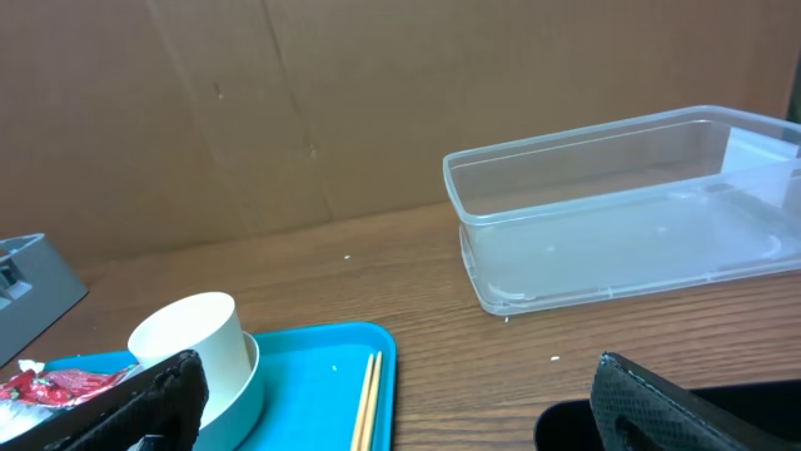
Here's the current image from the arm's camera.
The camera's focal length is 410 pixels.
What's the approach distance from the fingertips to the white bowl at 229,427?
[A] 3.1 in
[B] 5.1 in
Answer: B
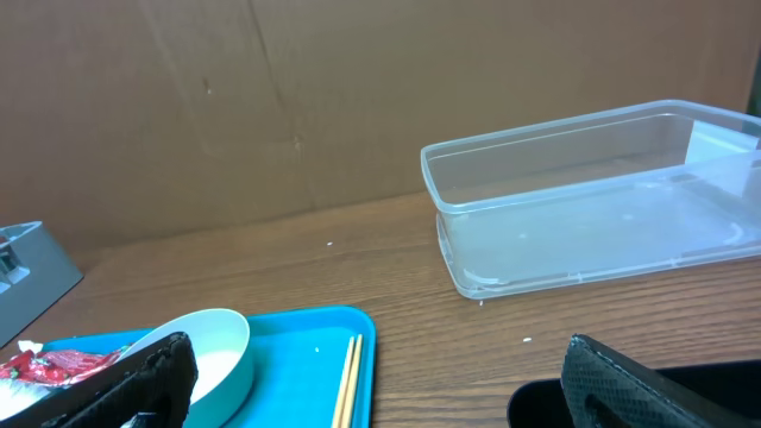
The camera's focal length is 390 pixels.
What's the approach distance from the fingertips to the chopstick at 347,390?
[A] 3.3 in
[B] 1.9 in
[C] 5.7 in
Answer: C
